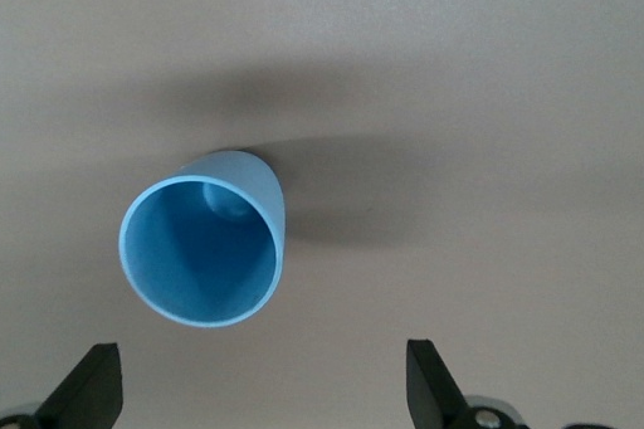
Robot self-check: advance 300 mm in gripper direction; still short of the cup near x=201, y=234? No
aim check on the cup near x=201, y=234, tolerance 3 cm No
